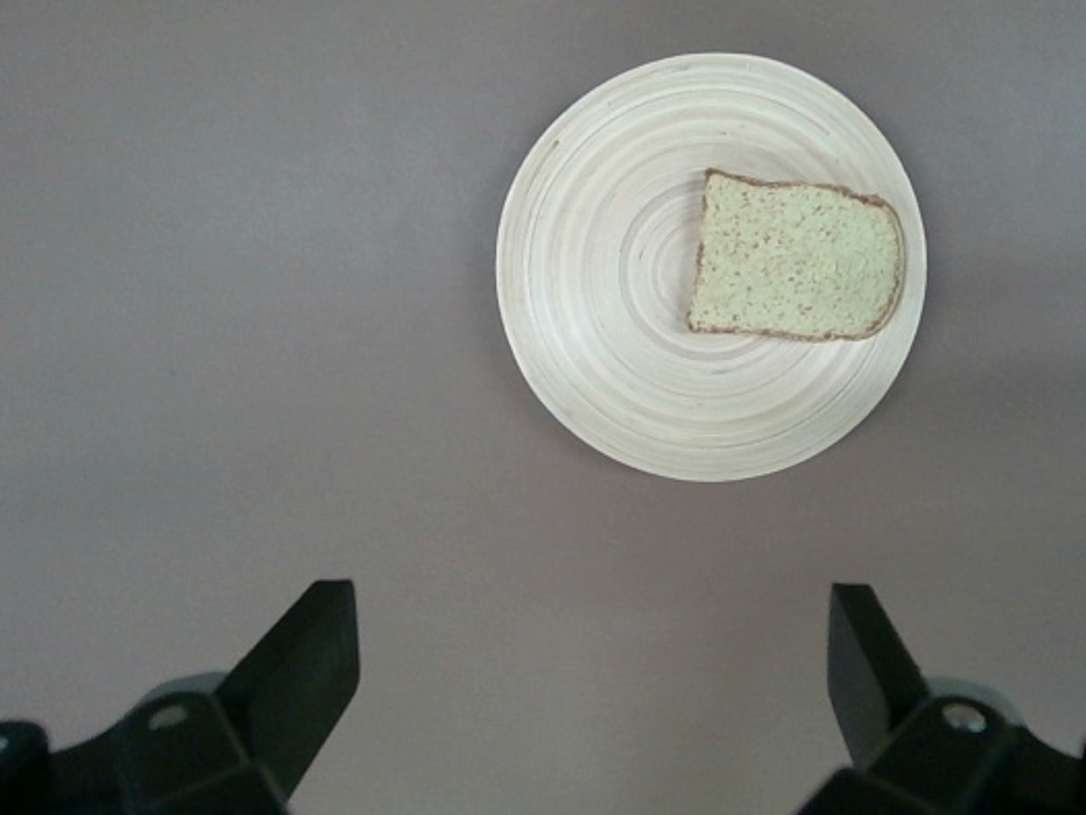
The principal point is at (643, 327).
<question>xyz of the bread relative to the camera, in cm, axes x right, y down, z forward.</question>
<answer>(11.0, -4.7, 56.8)</answer>
